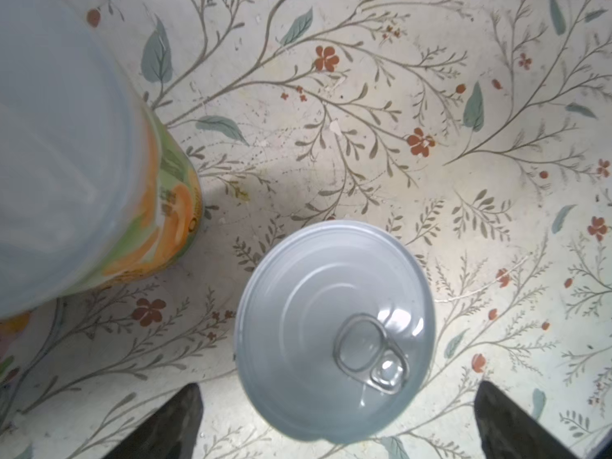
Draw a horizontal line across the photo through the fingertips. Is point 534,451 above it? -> No.
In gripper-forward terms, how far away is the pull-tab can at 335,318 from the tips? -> The pull-tab can at 335,318 is 1.7cm ahead.
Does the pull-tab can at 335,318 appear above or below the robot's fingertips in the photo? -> The pull-tab can at 335,318 appears above the robot's fingertips in the photo.
